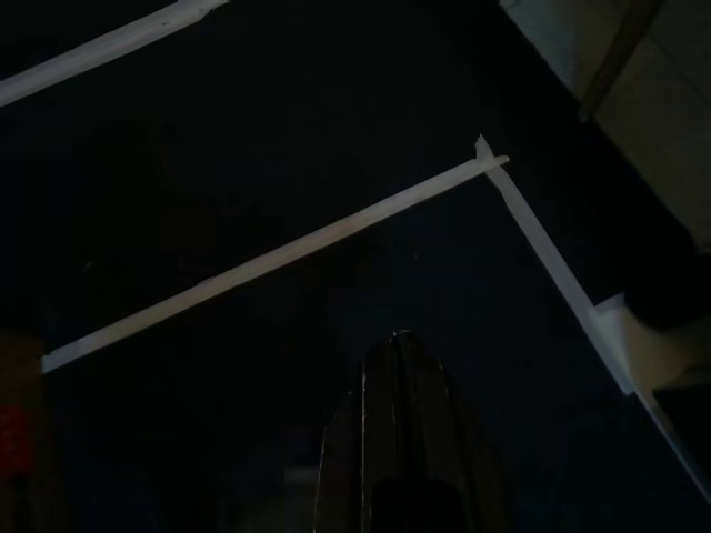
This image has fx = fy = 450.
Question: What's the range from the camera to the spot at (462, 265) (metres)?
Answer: 0.466 m.

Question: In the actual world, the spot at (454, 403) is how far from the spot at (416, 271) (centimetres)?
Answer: That's roughly 38.9 cm.

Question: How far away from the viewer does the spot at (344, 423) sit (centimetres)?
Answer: Its depth is about 8.2 cm.

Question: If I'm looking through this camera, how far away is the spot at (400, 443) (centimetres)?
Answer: 7.5 cm from the camera.

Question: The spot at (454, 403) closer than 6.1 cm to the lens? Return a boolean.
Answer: false

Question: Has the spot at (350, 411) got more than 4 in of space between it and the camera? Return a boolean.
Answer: false

